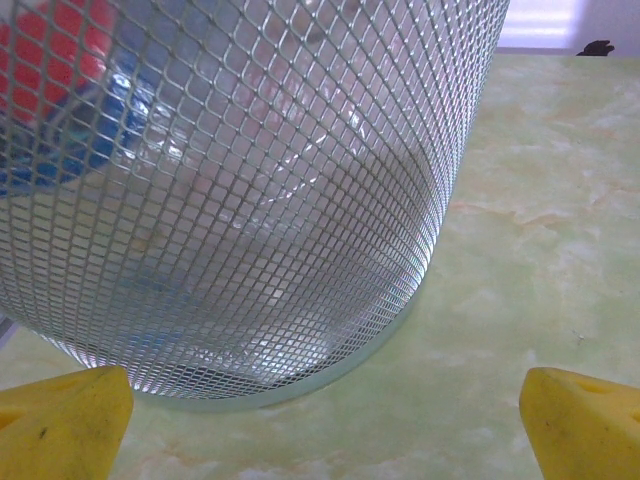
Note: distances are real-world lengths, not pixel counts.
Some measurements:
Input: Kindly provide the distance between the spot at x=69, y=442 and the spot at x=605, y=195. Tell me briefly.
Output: Roughly 275 mm in a straight line.
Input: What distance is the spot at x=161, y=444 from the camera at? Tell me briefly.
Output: It's roughly 157 mm from the lens.
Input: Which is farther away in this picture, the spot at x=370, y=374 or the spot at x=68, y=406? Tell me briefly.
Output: The spot at x=370, y=374, I'd say.
